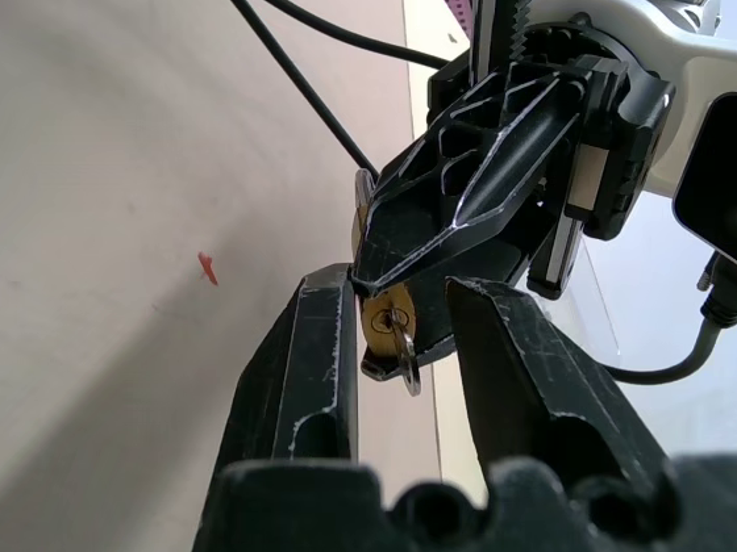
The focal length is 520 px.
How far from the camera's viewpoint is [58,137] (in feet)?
0.602

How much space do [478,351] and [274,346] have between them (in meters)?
0.031

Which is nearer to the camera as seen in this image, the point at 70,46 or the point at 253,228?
the point at 70,46

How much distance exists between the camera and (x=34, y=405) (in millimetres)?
155

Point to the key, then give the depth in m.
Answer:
[407,354], 0.109 m

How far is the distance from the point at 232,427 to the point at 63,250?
142 millimetres

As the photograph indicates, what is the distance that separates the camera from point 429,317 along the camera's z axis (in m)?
0.120

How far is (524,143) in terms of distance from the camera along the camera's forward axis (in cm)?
11.2

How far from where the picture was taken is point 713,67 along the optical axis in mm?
128

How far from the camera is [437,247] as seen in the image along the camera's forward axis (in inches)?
3.70

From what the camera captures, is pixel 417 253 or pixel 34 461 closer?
pixel 417 253

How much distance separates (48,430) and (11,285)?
0.045m

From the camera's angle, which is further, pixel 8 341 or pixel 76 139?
pixel 76 139

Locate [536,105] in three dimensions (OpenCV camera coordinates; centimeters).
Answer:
(3.7, -3.8, 11.3)

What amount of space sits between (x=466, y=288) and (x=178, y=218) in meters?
0.167

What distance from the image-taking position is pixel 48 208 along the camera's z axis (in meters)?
0.174

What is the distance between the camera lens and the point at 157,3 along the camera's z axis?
242 mm

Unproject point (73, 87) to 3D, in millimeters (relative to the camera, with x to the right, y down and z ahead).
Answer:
(-112, -72, 194)
